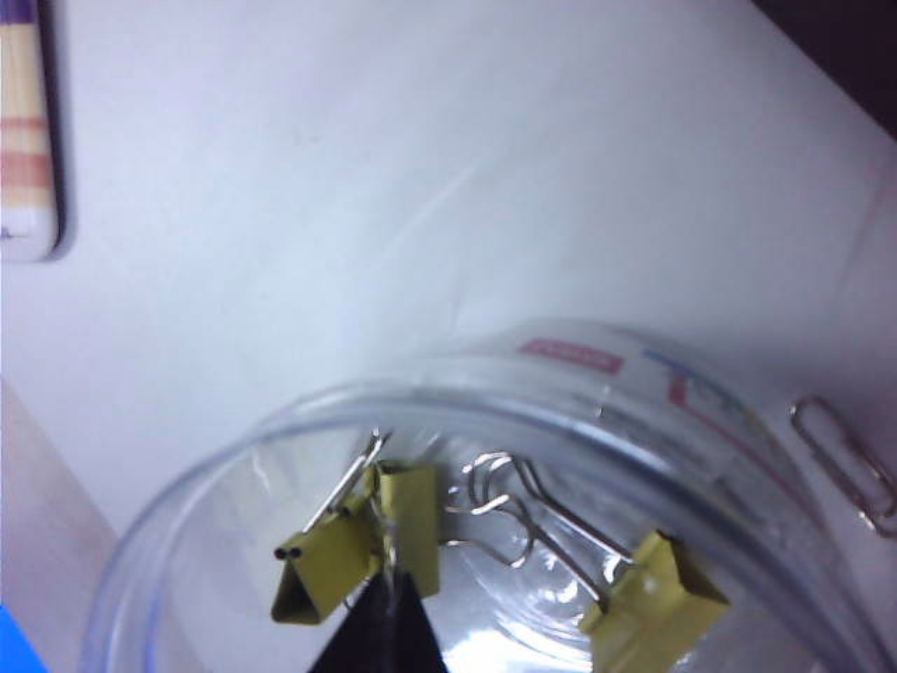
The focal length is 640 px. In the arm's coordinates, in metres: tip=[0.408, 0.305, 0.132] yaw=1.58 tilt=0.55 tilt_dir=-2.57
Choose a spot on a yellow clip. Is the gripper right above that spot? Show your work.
Yellow clip: at (328, 560)
Going straight down, the gripper lands at: (473, 500)
Error right in the picture ≈ -0.024 m
Error up in the picture ≈ -0.009 m
Picture right, in the arm's axes = (cos(yaw), sin(yaw)) = (cos(1.58), sin(1.58)) = (-0.009, 1.000)
Picture up, in the arm's axes = (-sin(yaw), cos(yaw)) = (-1.000, -0.009)
Move = error right · picture right + error up · picture up = -0.024 · (-0.009, 1.000) + (-0.009) · (-1.000, -0.009) = (0.009, -0.024) m
New position = tip + move = (0.408, 0.305) + (0.009, -0.024) = (0.417, 0.281) m
Length of the move = √(0.009² + (-0.024)²) = 0.026 m
Lined up (within 0.02 m)? 0.026 ≥ 0.02, so no
